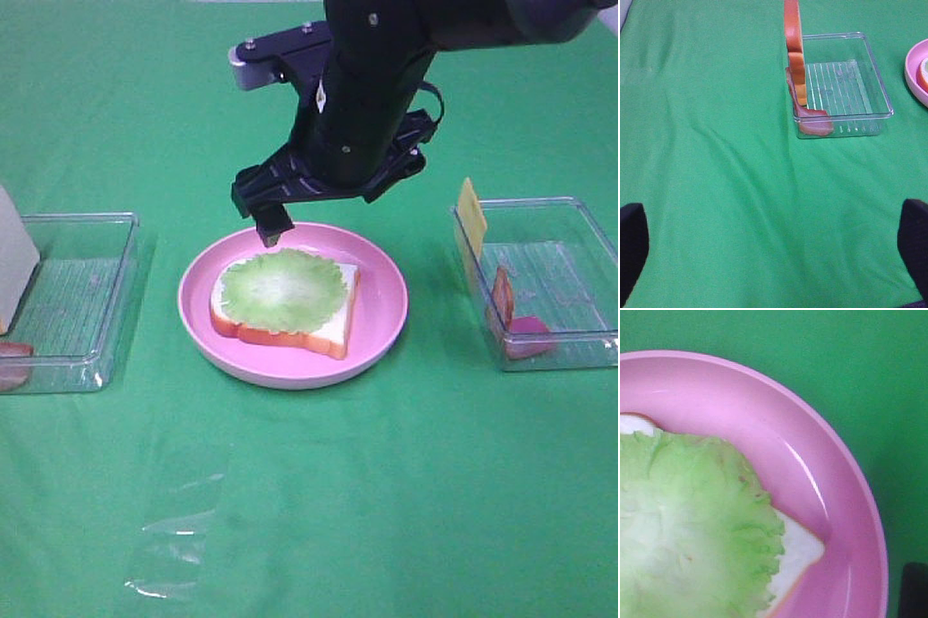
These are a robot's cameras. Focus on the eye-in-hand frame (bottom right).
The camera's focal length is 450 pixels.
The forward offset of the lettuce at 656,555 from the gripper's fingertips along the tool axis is 3in.
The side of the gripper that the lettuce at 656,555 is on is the left.
